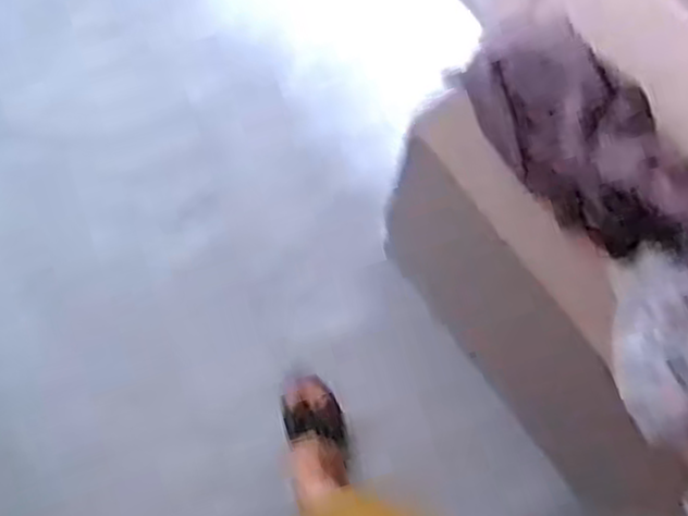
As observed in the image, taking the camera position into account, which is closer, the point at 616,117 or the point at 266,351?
the point at 616,117

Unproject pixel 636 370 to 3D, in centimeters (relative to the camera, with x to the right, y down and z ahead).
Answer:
(28.3, 11.1, 87.5)

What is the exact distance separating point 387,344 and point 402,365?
0.045 m

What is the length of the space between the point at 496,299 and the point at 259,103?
2.217 ft

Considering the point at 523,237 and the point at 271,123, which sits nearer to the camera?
the point at 523,237

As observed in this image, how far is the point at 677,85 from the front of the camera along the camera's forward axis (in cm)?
98.4

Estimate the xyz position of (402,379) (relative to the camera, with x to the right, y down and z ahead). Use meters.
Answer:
(0.096, 0.217, 1.533)

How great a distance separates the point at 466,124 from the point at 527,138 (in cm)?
6.5

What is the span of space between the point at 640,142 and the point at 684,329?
0.192m

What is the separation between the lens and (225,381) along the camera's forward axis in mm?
1596

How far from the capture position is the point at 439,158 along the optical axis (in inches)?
36.95

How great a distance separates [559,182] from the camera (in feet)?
3.011

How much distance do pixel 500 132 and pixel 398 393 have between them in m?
0.713

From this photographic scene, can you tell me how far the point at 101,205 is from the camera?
1591 millimetres

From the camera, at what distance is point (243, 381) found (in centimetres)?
159.3

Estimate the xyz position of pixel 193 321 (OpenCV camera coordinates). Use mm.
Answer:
(-299, 124, 1612)

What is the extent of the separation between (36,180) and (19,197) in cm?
4.8

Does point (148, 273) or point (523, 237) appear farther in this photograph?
point (148, 273)

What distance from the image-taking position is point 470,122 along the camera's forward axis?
3.059ft

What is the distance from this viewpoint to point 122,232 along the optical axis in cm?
160.1

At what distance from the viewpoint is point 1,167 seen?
156.2cm
